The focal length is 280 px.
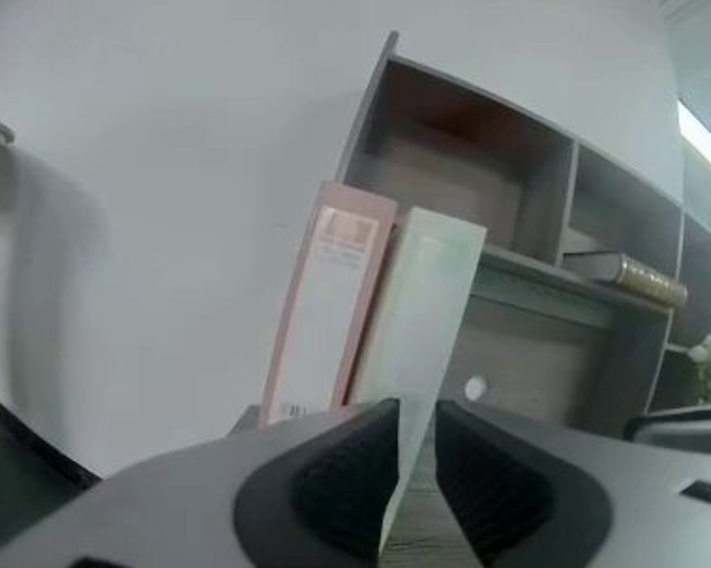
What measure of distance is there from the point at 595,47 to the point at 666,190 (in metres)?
0.435

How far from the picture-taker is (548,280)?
37.0cm

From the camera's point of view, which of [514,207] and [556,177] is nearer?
[556,177]

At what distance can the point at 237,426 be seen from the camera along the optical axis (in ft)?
1.284

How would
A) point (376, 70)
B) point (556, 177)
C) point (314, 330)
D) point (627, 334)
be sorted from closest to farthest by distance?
1. point (314, 330)
2. point (376, 70)
3. point (556, 177)
4. point (627, 334)

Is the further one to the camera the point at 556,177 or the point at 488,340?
the point at 488,340

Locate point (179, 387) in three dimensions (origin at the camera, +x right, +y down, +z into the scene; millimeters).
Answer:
(-318, 183, 472)

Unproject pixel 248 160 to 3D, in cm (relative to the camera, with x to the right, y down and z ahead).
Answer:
(-18.5, -20.4, 45.0)

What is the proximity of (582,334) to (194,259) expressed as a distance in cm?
73.6

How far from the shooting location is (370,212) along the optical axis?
0.633 feet

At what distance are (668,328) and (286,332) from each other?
0.618 meters

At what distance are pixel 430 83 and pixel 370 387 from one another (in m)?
0.380

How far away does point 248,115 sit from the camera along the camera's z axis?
445 millimetres

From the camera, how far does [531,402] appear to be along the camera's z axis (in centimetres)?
46.4

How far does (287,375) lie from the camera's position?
204 mm

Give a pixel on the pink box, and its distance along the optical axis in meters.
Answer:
(327, 304), 0.198 meters

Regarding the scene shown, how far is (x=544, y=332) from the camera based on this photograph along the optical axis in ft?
1.485

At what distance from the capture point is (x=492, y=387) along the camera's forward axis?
462 millimetres
